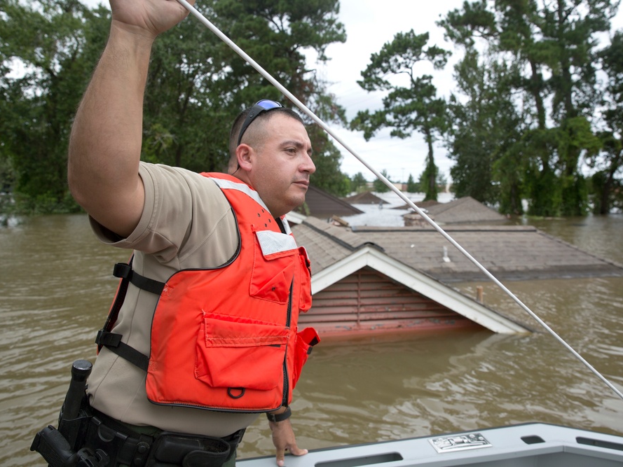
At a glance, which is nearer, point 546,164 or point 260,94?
point 260,94

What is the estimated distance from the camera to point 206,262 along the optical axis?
4.78 ft

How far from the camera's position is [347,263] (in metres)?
6.24

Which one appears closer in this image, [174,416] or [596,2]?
[174,416]

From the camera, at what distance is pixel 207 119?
2937 cm

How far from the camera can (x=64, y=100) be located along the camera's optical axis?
34.5 meters

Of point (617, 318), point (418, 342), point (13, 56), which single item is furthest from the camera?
point (13, 56)

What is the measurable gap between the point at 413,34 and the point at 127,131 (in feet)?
123

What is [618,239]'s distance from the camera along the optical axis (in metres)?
20.4

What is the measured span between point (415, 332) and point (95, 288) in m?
7.05

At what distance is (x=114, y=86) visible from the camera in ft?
3.60

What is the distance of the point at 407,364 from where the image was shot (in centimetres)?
625

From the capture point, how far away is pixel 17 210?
25400 mm

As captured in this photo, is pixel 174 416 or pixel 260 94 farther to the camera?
pixel 260 94

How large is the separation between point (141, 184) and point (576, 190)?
38.2 m

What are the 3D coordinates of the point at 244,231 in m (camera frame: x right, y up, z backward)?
(-0.22, 0.01, -1.56)

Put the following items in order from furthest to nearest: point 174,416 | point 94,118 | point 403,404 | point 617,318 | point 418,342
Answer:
point 617,318 → point 418,342 → point 403,404 → point 174,416 → point 94,118

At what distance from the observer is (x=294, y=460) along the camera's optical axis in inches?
102

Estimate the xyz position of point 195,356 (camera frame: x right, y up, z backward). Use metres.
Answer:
(-0.35, -0.37, -1.43)

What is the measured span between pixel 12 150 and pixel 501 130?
122ft

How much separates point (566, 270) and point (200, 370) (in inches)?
504

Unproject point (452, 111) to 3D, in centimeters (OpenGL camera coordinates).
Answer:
(1301, 1125, -4333)

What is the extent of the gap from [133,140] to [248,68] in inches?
1133
